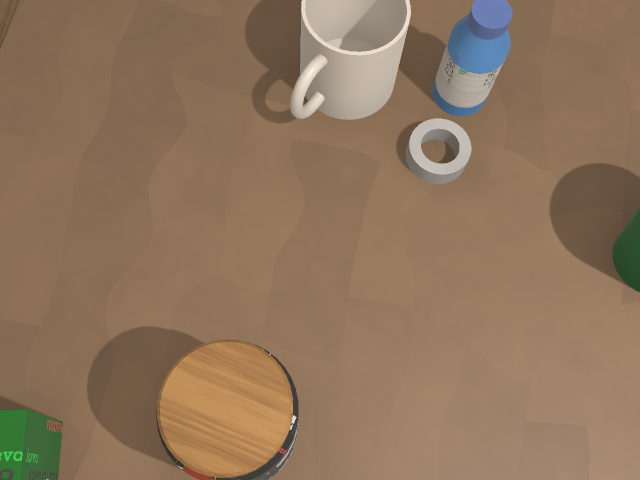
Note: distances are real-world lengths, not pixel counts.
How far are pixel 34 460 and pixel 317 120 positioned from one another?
0.341 meters

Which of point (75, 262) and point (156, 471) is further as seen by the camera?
point (75, 262)

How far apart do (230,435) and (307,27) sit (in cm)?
30.1

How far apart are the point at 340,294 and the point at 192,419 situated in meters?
0.194

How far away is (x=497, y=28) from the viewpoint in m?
0.532

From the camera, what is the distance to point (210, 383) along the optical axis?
422 millimetres

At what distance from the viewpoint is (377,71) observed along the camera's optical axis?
0.567 m

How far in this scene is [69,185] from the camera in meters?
0.600

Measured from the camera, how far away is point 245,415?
41.7 centimetres

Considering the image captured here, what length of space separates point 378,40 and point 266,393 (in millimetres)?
349

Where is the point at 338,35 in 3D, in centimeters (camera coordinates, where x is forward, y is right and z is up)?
(64.8, 1.6, 18.0)

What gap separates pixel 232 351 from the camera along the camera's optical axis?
429 millimetres

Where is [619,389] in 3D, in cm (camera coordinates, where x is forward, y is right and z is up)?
(55.9, 22.8, -11.4)

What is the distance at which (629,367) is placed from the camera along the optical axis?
56.5 cm

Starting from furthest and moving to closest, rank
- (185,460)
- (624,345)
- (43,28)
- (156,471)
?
1. (43,28)
2. (624,345)
3. (156,471)
4. (185,460)

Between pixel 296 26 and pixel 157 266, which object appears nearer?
pixel 157 266

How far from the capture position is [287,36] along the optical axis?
656 millimetres
